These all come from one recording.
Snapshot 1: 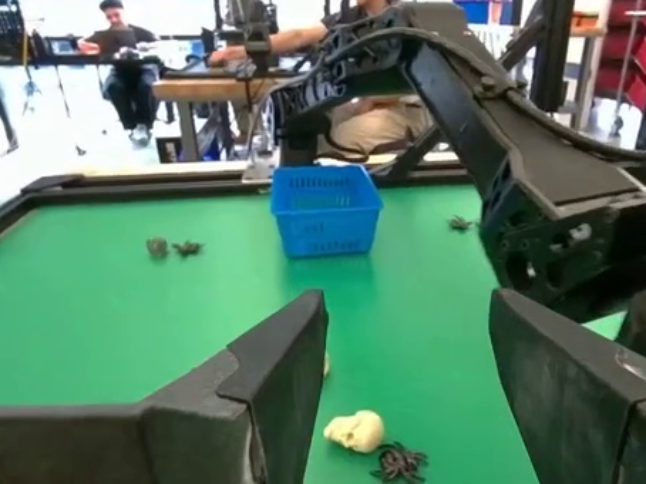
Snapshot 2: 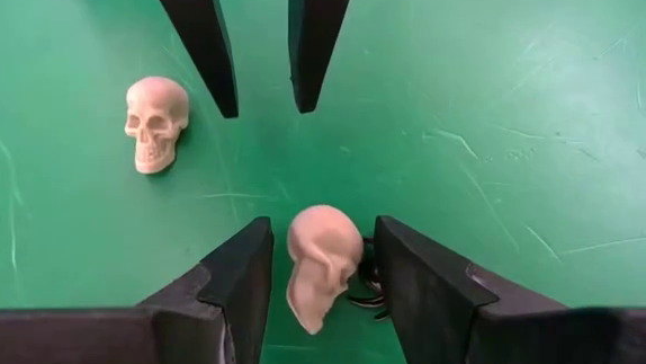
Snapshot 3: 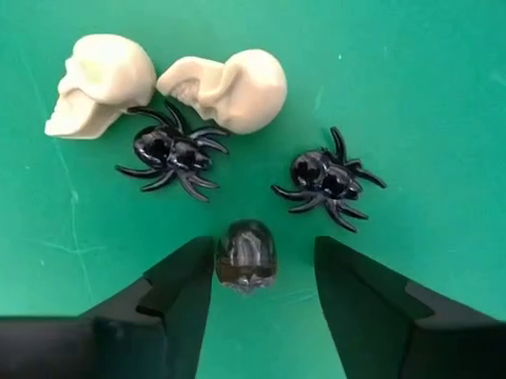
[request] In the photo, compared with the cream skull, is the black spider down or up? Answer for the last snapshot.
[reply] Down
